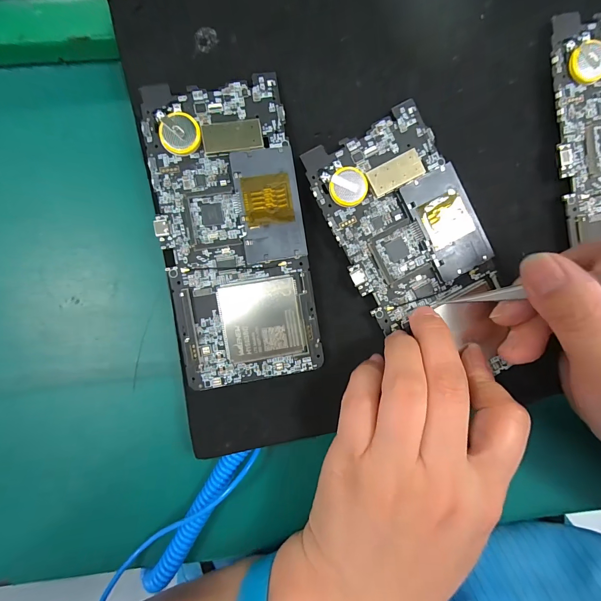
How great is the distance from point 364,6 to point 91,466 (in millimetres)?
938

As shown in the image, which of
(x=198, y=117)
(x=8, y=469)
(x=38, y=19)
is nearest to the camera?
(x=198, y=117)

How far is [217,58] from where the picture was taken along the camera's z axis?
167mm

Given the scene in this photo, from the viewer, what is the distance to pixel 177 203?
0.168 metres

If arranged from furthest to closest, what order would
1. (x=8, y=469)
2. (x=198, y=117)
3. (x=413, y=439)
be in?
(x=8, y=469) > (x=198, y=117) > (x=413, y=439)

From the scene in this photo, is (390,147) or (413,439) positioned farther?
(390,147)

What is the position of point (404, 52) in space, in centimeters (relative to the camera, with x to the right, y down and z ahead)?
(5.5, -13.2, 17.5)

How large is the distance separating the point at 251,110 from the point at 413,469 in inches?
7.30

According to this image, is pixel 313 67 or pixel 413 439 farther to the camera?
pixel 313 67

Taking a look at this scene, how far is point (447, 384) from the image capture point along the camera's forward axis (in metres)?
0.137

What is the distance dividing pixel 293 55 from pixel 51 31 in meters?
0.194

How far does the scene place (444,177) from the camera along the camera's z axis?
0.176 meters

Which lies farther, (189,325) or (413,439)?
(189,325)

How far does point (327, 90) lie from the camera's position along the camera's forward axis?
17.5 centimetres

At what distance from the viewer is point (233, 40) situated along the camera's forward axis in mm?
166

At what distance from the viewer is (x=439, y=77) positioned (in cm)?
17.8

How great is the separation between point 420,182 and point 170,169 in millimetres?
131

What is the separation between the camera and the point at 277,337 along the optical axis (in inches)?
6.79

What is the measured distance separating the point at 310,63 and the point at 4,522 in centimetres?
94.7

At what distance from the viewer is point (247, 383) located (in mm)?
177

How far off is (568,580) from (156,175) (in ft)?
0.974

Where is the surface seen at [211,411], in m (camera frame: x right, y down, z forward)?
(-0.047, 0.059, 0.174)

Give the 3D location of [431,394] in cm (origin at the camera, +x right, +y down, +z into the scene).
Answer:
(5.6, 4.0, 13.9)
